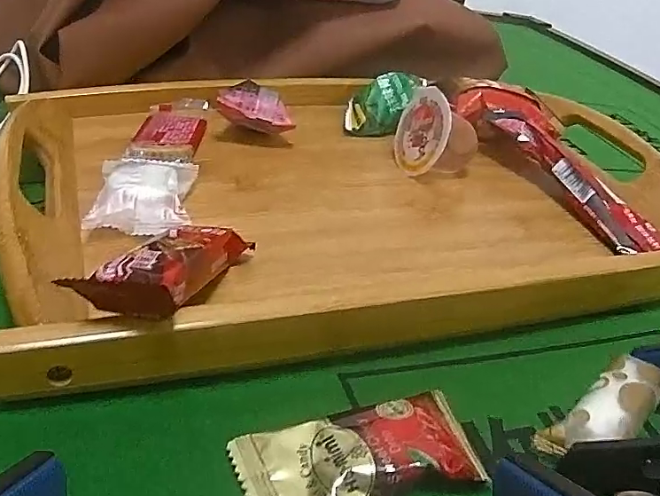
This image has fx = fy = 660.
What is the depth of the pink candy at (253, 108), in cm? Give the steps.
Physical size ~ 4.5 cm
Endpoints: (219, 94), (293, 124)
Size in pixels = sqrt((293 - 219)**2 + (124 - 94)**2) = 80 px
Depth = focal length * physical size / size in pixels = 660 * 4.5 / 80 = 37.1 cm
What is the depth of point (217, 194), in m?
0.318
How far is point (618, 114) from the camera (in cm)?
56.9
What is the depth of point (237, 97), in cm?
36.4
